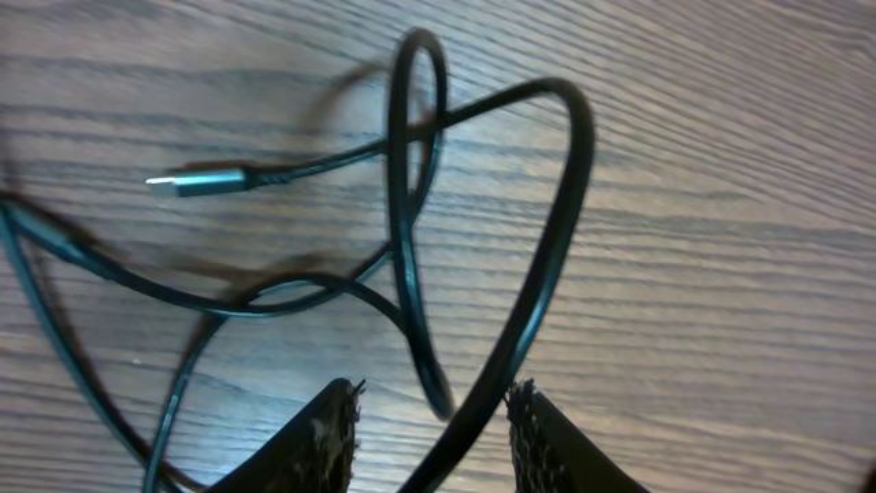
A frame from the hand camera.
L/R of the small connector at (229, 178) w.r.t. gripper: left
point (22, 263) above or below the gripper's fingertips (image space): above
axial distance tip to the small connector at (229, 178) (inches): 3.1
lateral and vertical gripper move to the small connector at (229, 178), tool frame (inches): left by 2.9, up by 1.0
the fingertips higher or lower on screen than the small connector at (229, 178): lower
